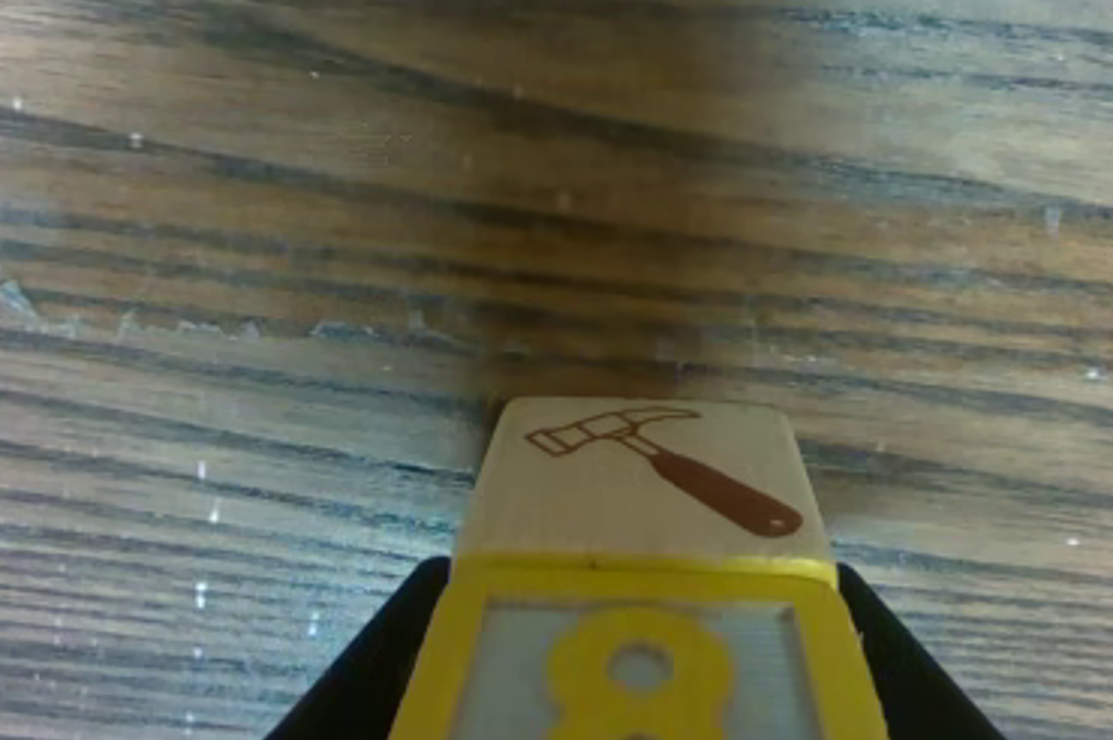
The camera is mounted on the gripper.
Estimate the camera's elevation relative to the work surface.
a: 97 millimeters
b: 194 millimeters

a: 97 millimeters

